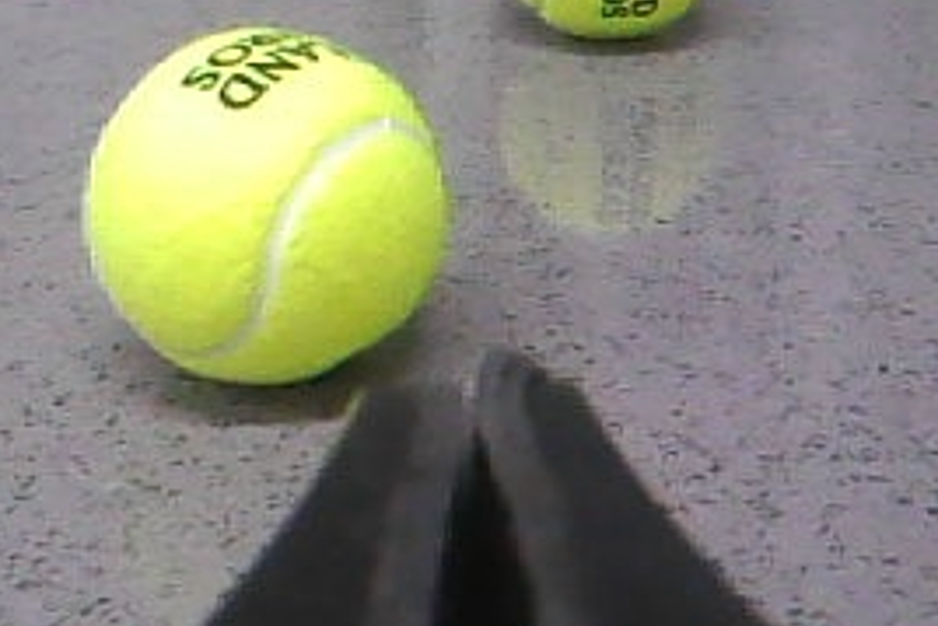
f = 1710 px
How much jaw opening does the tennis ball located at column 264, row 194 require? Measure in centimetres. Answer in JSON.

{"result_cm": 6.8}

